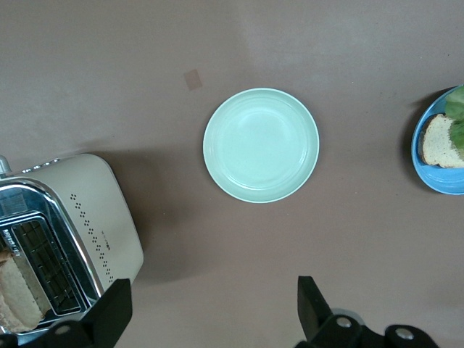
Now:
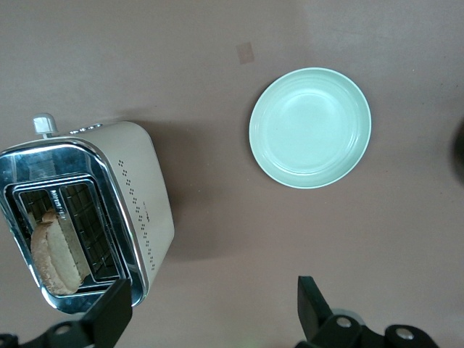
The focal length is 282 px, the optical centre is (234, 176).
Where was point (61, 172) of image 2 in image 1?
[11, 211]
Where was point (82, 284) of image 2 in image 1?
[43, 319]
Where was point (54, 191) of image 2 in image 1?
[6, 230]
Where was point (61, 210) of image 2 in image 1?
[15, 248]
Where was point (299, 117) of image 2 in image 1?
[250, 135]
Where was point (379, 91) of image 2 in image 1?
[324, 104]
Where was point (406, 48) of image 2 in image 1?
[343, 62]
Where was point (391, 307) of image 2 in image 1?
[367, 310]
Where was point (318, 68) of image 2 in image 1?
[262, 88]
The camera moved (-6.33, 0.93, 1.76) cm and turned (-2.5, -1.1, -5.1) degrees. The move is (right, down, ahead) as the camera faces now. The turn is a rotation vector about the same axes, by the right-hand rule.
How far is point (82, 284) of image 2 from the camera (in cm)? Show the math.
In image 1: (43, 319)
Lens distortion: small
Without the rotation = (43, 319) rotated by (2.5, 1.1, 5.1) degrees = (43, 286)
Disparity in x = 43 − 82 = -39 px
Pixels from centre = 43 − 234 = -191 px
Depth = (focal length × move right − pixels from centre × move ahead) / disparity = (282 × (-6.33) − (-191) × 1.76) / (-39) = (-1785.06 − (-336.16)) / (-39) = -1448.9 / (-39) = 37.2 cm
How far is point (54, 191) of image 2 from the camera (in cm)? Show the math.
In image 1: (6, 230)
Lens distortion: small
Without the rotation = (6, 230) rotated by (2.5, 1.1, 5.1) degrees = (13, 197)
Disparity in x = 13 − 54 = -41 px
Pixels from centre = 13 − 234 = -221 px
Depth = (focal length × move right − pixels from centre × move ahead) / disparity = (282 × (-6.33) − (-221) × 1.76) / (-41) = (-1785.06 − (-388.96)) / (-41) = -1396.1 / (-41) = 34.1 cm
